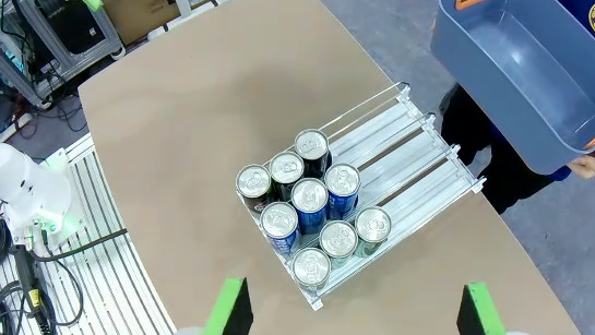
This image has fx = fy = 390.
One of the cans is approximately 0.045 m in width.
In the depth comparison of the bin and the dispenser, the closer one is the bin.
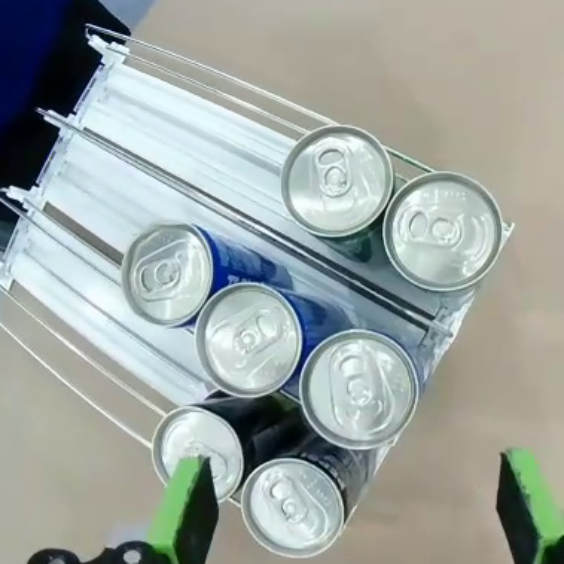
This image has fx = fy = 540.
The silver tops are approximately 0.050 m in width.
